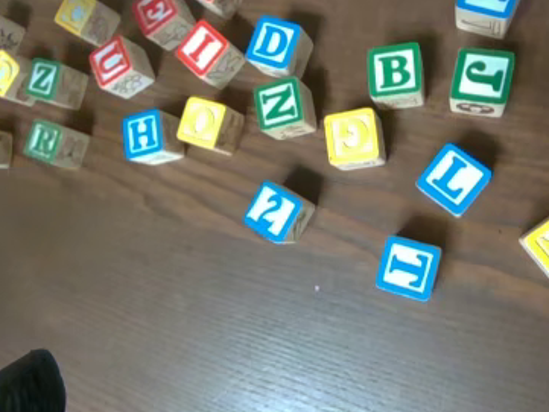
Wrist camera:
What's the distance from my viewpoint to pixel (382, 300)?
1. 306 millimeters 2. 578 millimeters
1. 306 millimeters
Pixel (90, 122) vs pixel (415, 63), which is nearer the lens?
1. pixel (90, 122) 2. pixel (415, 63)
2. pixel (415, 63)
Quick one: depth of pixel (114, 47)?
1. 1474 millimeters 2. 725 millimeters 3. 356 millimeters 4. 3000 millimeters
3. 356 millimeters
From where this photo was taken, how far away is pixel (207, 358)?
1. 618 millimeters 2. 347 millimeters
2. 347 millimeters
